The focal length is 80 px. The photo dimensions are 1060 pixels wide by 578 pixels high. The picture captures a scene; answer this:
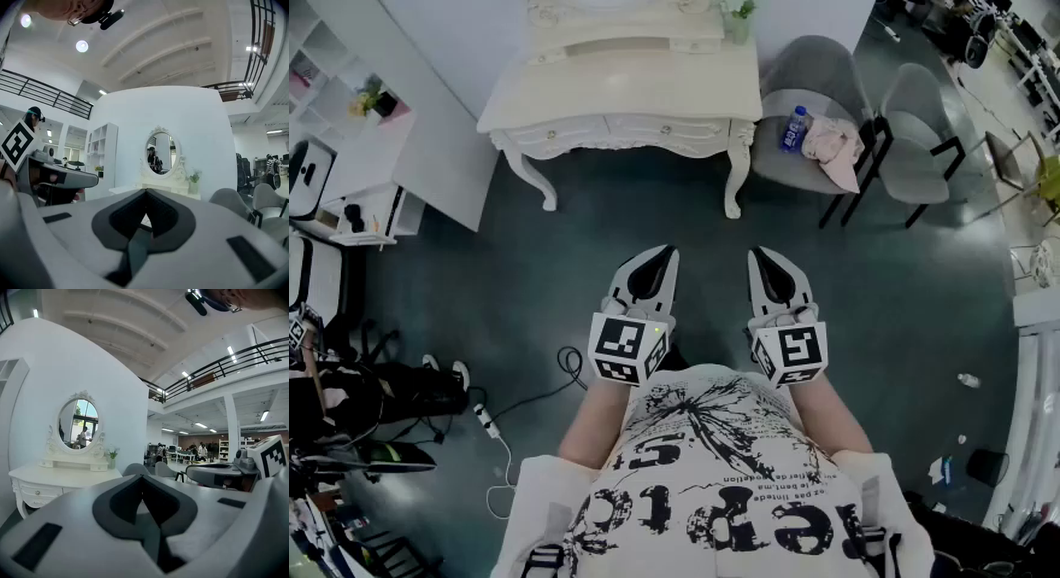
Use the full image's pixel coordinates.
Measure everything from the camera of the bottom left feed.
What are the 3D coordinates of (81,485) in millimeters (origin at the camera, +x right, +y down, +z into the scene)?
(-408, 342, 426)

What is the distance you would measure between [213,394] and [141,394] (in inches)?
79.92

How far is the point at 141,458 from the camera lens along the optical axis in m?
1.126

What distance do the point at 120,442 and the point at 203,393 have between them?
2.526 m

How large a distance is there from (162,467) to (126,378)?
1.375 meters

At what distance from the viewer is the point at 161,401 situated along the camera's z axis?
3.248m

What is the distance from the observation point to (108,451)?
2.779 feet

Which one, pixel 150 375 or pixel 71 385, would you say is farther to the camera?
pixel 150 375

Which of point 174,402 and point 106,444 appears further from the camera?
point 174,402

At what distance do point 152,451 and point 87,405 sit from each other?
10.715 ft

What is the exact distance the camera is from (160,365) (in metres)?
3.226

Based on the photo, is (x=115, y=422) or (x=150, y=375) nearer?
(x=115, y=422)

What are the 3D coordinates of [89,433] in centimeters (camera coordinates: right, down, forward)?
(-55.6, -0.3, 78.1)

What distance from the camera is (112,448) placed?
85.2cm

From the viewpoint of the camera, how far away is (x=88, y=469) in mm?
689

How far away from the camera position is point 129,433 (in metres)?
1.024

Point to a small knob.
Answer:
[36,492]

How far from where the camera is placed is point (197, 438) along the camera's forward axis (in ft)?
15.640
